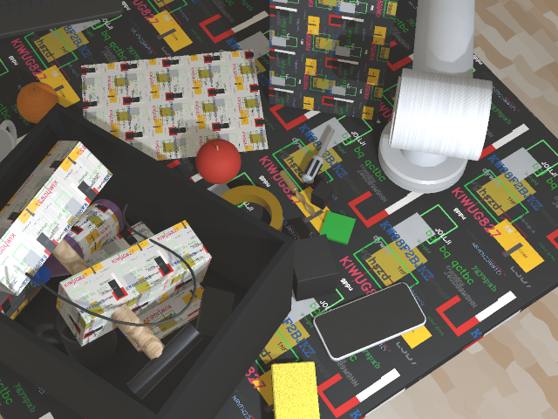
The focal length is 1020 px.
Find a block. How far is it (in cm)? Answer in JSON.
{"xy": [322, 195], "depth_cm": 159.5}
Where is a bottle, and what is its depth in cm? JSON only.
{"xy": [85, 236], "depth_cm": 143.7}
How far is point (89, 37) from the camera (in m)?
1.790
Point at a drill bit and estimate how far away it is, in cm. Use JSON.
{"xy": [296, 190], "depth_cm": 162.5}
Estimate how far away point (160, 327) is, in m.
1.393
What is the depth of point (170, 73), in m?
1.752
